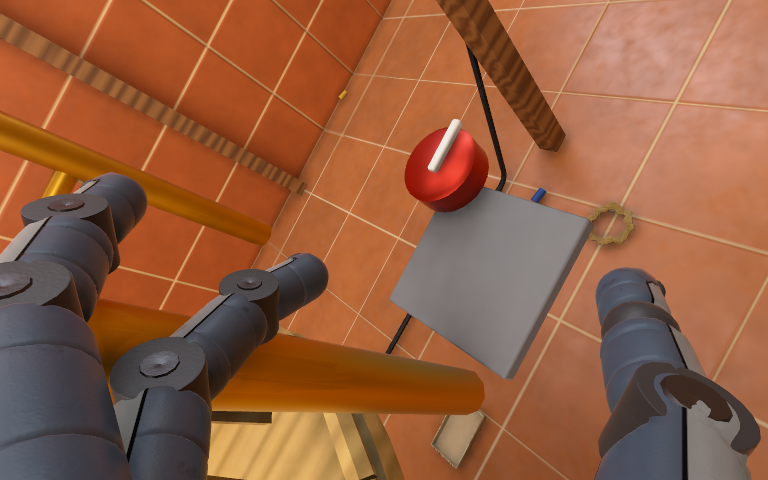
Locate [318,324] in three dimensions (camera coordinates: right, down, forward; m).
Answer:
(-0.246, 0.318, 1.511)

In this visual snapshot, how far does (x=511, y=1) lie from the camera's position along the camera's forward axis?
4.694 ft

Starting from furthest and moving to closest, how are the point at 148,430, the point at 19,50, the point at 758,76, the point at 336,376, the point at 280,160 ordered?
1. the point at 280,160
2. the point at 19,50
3. the point at 758,76
4. the point at 336,376
5. the point at 148,430

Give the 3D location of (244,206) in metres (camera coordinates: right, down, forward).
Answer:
(-0.623, -0.150, 1.796)

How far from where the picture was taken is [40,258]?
0.071m

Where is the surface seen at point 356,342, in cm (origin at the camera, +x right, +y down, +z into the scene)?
(-9.3, 34.8, 136.6)

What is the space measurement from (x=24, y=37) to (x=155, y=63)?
1.165 ft

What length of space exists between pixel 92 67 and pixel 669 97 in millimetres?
1628

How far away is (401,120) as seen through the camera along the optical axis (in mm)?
1594

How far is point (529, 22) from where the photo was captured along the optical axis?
134.8cm

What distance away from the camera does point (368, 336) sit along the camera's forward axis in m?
1.342

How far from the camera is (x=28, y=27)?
118.1 cm

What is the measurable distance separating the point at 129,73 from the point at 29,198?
1.720ft

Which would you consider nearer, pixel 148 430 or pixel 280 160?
pixel 148 430

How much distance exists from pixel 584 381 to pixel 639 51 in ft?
2.867

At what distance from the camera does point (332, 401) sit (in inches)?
5.70

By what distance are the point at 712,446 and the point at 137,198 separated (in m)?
0.137

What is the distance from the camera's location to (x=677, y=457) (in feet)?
0.204

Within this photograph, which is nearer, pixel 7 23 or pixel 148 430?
pixel 148 430

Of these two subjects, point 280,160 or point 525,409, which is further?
point 280,160

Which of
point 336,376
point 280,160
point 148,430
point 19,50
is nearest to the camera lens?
point 148,430

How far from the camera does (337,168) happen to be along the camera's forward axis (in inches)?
69.13

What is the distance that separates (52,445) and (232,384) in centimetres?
7.5
